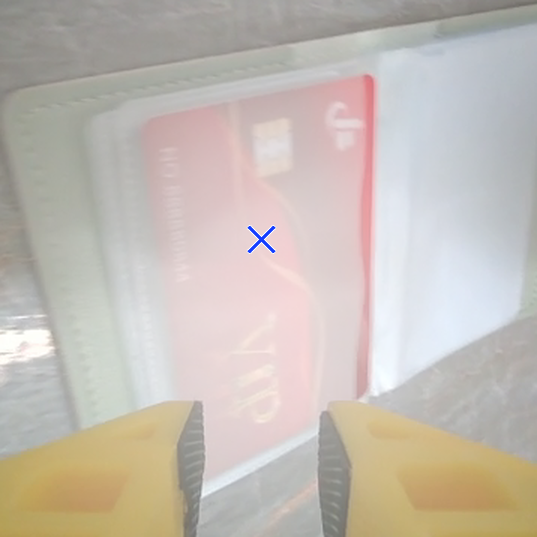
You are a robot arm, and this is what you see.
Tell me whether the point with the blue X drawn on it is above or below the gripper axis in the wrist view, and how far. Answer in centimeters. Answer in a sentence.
Viewed through the wrist-mounted camera, the point with the blue X drawn on it is displaced vertically from the gripper's boresight by 0.8 cm up.
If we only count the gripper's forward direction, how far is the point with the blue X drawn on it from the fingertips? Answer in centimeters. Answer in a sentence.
The axial distance from the jaws to the point with the blue X drawn on it is 4.7 cm.
